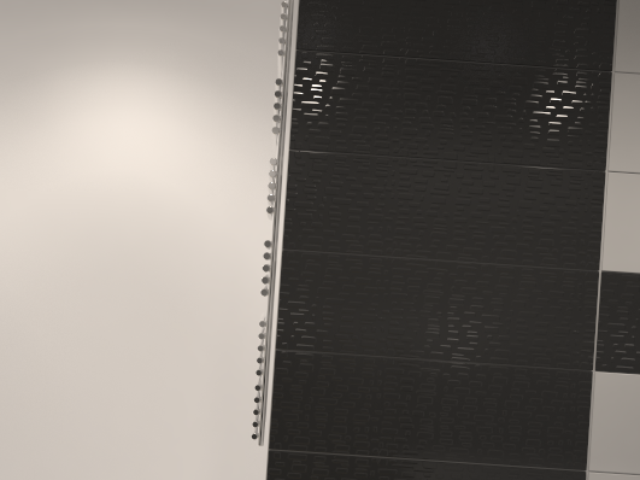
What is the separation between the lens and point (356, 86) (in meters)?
3.00

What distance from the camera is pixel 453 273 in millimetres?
3000

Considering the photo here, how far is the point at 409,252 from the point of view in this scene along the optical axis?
9.83ft

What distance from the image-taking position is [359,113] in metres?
3.00

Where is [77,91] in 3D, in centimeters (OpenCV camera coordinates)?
(-95, -58, 416)

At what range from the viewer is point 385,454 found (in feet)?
9.79

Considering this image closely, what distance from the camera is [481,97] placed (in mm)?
3012

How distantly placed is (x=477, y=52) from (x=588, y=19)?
0.32 metres

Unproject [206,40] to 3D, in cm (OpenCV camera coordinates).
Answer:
(-44, -78, 418)

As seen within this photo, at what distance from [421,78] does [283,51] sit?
0.40 m

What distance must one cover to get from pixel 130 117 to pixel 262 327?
1462mm

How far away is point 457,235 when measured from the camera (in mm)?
3003

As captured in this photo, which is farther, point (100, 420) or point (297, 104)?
point (100, 420)

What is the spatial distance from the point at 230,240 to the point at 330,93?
1.30 m

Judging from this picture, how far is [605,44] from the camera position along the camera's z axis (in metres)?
3.03

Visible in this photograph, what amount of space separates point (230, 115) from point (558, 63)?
5.06 ft

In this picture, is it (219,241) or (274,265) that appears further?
(219,241)

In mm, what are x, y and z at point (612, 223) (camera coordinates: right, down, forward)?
(819, -45, 3019)

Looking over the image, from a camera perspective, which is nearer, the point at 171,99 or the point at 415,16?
the point at 415,16

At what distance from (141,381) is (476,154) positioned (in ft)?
5.87

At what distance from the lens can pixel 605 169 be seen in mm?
3023
